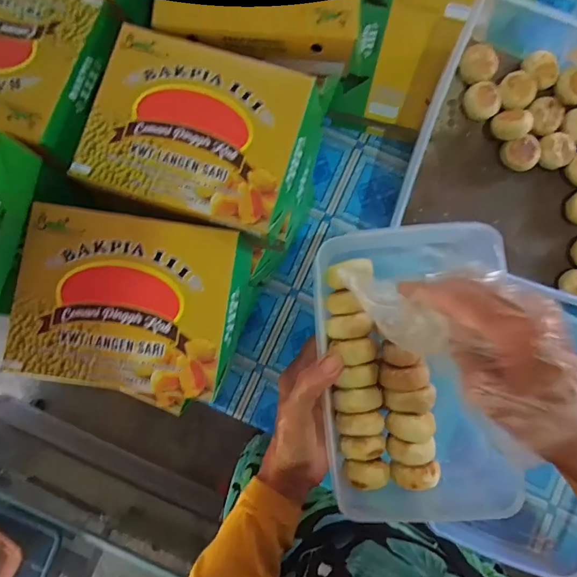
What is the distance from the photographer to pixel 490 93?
47.8 cm

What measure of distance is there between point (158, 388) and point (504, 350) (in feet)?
0.745

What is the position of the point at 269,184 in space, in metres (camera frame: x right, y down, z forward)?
(-0.014, -0.076, 0.309)

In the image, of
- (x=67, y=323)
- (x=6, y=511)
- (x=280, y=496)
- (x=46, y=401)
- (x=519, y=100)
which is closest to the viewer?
(x=67, y=323)

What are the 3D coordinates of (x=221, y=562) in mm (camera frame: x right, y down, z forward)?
(-51, 208, 320)

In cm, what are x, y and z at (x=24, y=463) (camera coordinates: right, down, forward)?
(-63.3, 41.9, 100.8)

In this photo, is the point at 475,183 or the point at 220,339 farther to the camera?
the point at 475,183

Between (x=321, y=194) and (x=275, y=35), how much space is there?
21.8 cm

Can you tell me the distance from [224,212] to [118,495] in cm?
96.9

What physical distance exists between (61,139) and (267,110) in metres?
0.160

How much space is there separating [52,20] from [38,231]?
0.161 m

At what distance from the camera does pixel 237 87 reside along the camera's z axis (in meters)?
0.316

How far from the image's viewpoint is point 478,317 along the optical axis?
245mm

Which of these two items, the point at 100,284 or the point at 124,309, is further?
the point at 100,284

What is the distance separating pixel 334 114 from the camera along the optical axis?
52.1 cm

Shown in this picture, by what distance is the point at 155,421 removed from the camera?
1.190 meters

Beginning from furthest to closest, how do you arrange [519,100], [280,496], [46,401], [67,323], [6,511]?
[46,401]
[6,511]
[519,100]
[280,496]
[67,323]

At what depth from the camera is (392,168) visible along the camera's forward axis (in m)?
0.519

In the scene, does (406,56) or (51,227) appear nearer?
(51,227)

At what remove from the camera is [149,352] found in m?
0.302

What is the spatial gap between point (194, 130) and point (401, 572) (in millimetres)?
367

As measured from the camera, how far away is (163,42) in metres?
0.320

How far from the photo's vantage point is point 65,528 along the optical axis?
82.2cm
